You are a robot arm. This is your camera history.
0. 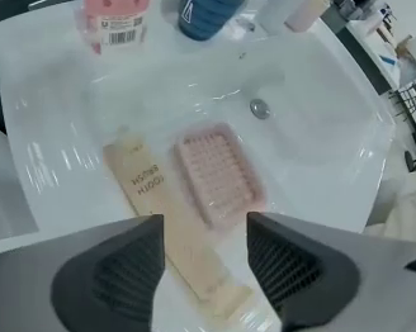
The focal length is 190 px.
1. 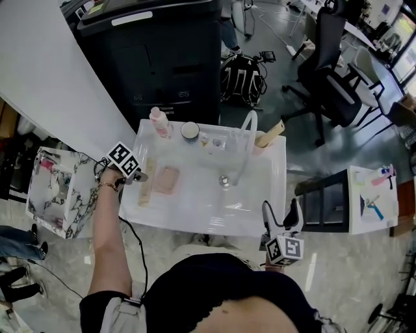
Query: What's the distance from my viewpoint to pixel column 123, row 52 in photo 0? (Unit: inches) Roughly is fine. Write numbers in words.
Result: seven inches
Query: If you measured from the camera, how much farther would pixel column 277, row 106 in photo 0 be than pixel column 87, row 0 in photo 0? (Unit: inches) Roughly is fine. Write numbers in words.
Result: six inches
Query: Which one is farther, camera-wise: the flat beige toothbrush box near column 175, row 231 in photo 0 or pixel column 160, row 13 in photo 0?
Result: pixel column 160, row 13 in photo 0
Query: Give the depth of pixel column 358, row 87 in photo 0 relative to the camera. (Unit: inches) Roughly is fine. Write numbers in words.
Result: sixteen inches
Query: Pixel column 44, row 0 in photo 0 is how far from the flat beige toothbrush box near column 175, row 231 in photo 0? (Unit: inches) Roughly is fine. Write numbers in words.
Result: fifteen inches
